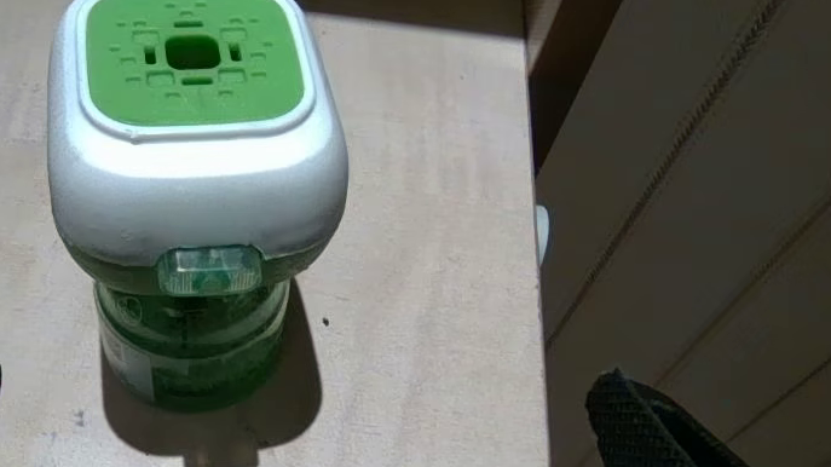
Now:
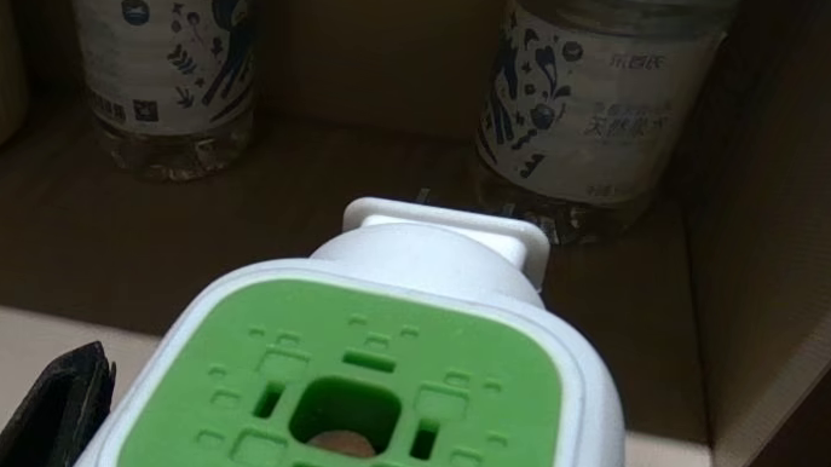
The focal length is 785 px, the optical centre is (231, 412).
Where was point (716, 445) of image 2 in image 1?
[529, 37]
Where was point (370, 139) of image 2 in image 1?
out of view
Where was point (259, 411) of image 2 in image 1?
moved
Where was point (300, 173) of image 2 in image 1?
out of view
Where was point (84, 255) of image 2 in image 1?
out of view
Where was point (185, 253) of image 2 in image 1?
out of view
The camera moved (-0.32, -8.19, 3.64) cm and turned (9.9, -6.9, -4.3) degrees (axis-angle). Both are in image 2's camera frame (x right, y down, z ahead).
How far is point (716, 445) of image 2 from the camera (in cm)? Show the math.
In image 1: (529, 37)
Lens distortion: small
Without the rotation = (529, 37) rotated by (-9.9, 6.9, 4.3) degrees = (642, 203)
Parallax in y = 203 - 445 = -242 px
Pixels from centre = 203 - 412 = -209 px
Depth = (focal length · move down - pixels from centre · move ahead) / parallax = (785 · (-8.19) - (-209) · 3.64) / (-242) = (-6429.15 - (-760.76)) / (-242) = -5668.39 / (-242) = 23.4 cm
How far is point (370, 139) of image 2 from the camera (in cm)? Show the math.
In image 1: out of view, so can't triangulate
Depth by eye ≈ 34.0 cm
